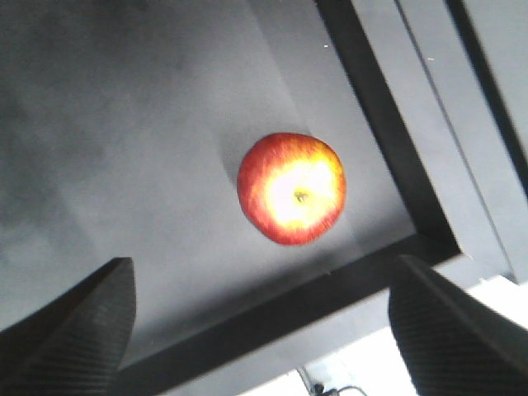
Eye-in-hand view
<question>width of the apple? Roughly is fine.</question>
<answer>7 cm.</answer>
